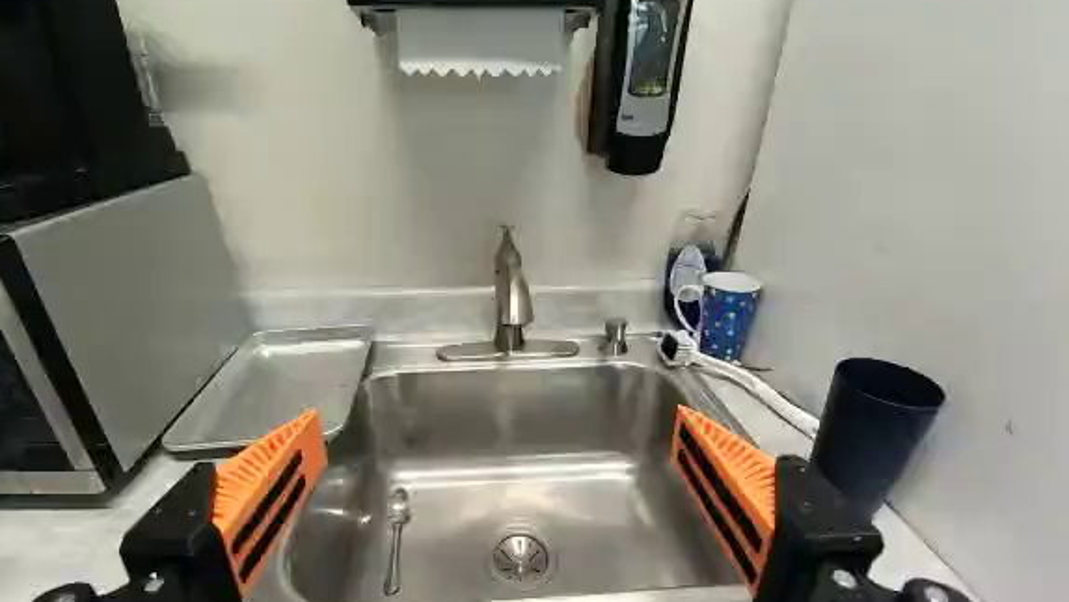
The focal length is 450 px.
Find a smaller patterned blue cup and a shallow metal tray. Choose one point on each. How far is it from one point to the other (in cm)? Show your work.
Smaller patterned blue cup: at (727, 295), depth ≈ 72.1 cm
Shallow metal tray: at (284, 373), depth ≈ 76.3 cm
Gap in the image plane ≈ 75.1 cm
Depth gap = 76.3 - 72.1 = 4.2 cm
Distance = √(gap in the image plane² + depth gap²) = √(75.1² + 4.2²) = 75.2 cm
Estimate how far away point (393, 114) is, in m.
0.734
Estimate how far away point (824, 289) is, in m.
0.606
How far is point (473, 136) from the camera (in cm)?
75.9
